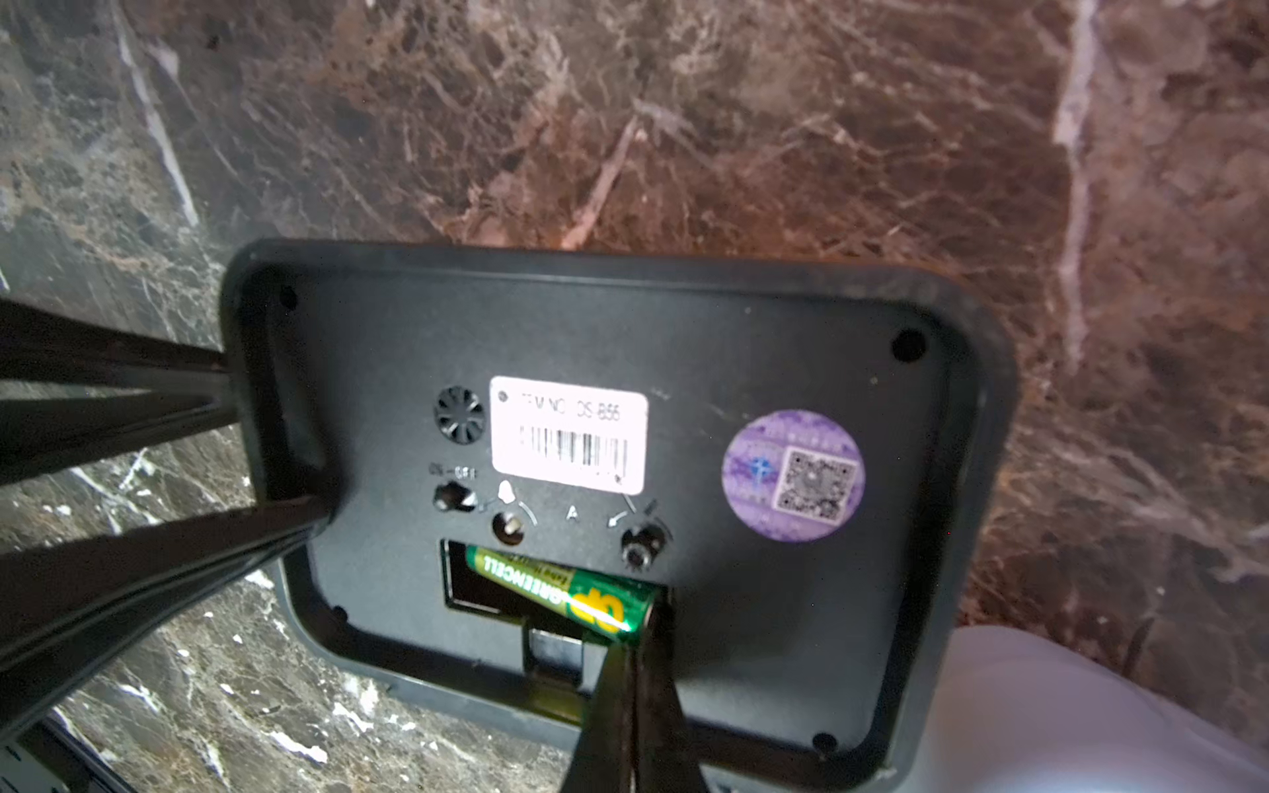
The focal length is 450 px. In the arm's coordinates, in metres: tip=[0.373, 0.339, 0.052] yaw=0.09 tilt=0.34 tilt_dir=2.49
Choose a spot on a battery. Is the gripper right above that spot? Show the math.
Battery: at (570, 594)
Going straight down, the gripper lands at: (664, 563)
Gap right in the picture ≈ -0.013 m
Gap up in the picture ≈ 0.015 m (as if seen from straight overhead; perspective puts the point's pixel below the landing spot)
Picture right, in the arm's axes = (cos(yaw), sin(yaw)) = (cos(0.09), sin(0.09)) = (0.996, 0.090)
Picture up, in the arm's axes = (-sin(yaw), cos(yaw)) = (-0.090, 0.996)
Move = gap right × picture right + gap up × picture up = -0.013 × (0.996, 0.090) + 0.015 × (-0.090, 0.996) = (-0.014, 0.014) m
Goal = tip + move = (0.373, 0.339) + (-0.014, 0.014) = (0.359, 0.353) m
Length of the move = √((-0.014)² + 0.014²) = 0.01980 m
Lined up (within 0.02 m)? 0.01980 < 0.02, so yes
